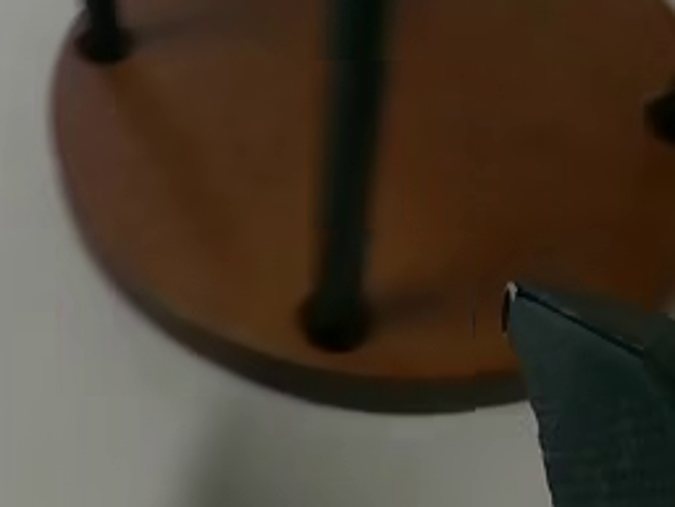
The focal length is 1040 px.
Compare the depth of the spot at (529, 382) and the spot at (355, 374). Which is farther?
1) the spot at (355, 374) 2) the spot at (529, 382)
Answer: 1
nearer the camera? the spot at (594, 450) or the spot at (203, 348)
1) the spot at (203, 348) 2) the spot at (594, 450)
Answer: 2
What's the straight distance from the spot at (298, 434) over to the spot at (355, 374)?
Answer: 1.1 centimeters
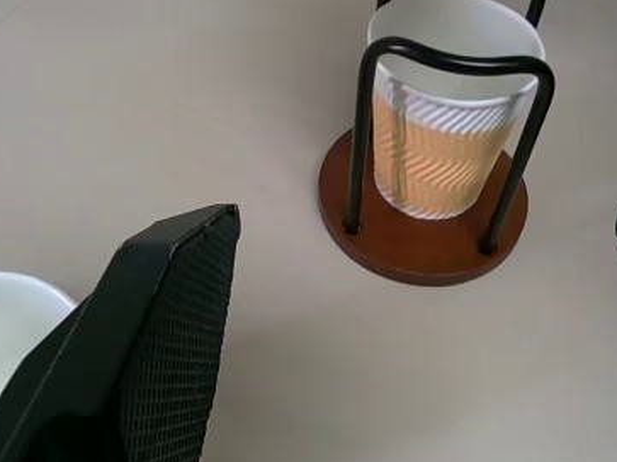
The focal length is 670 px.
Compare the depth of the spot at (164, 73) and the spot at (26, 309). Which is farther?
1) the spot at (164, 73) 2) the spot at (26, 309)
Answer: 1
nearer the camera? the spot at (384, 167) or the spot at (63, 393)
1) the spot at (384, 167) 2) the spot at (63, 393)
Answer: 2
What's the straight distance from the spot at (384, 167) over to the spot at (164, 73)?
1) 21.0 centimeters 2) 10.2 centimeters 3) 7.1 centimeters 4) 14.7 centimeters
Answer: 4
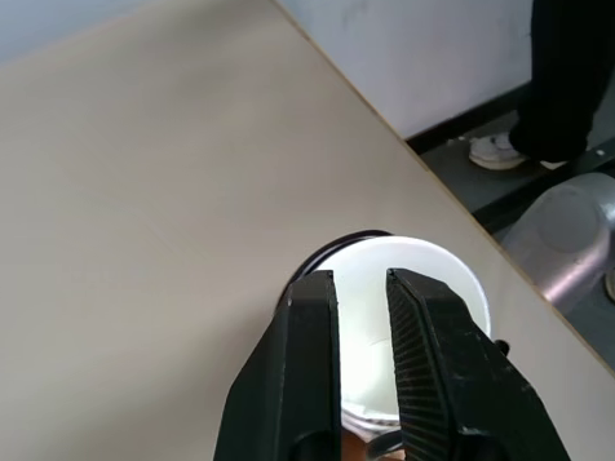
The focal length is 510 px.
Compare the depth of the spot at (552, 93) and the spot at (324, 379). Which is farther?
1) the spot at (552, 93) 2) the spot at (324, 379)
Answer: 1
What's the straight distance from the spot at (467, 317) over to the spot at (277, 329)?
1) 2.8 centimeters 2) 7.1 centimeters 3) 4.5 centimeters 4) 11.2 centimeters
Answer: 1
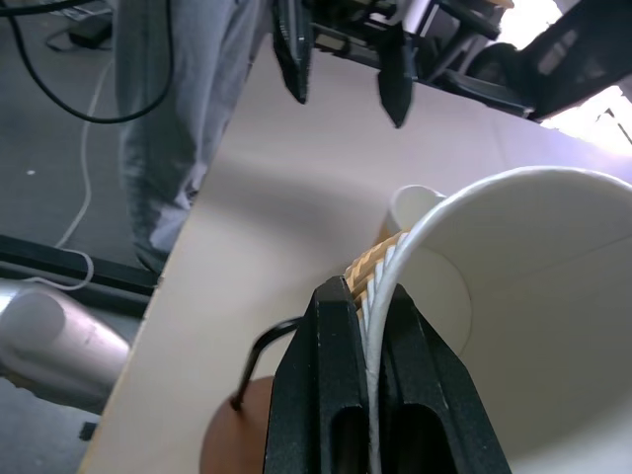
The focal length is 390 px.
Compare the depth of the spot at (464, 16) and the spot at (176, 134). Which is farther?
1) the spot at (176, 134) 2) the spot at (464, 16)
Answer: 2
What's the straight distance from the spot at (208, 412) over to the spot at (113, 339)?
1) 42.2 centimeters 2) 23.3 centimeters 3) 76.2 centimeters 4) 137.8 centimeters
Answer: 2
